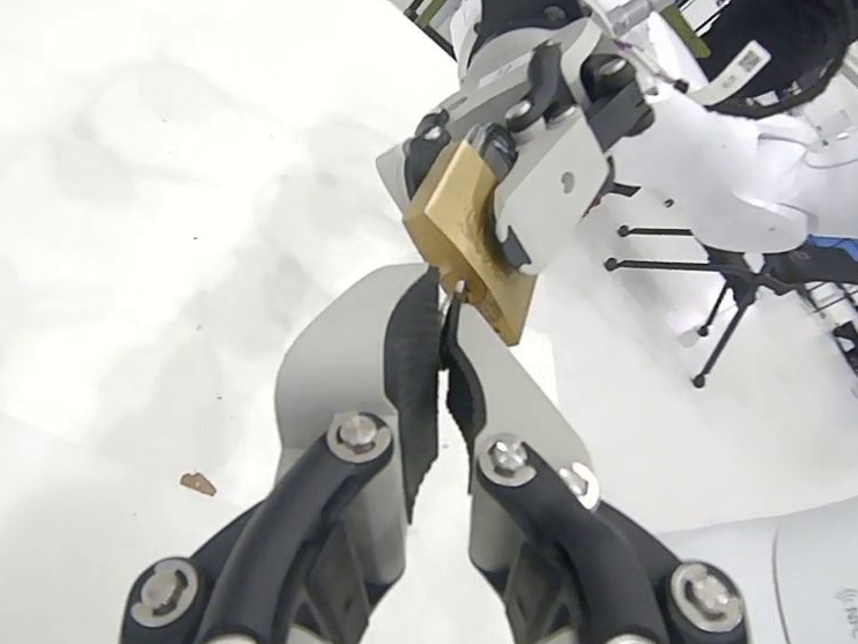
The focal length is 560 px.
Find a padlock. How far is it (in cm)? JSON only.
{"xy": [468, 232], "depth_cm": 12.9}
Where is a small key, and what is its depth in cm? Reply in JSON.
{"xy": [456, 295], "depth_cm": 13.1}
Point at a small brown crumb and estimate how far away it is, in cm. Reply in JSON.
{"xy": [197, 483], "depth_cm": 22.0}
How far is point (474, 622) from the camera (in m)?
0.277
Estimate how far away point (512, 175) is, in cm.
14.0
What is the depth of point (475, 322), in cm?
12.0
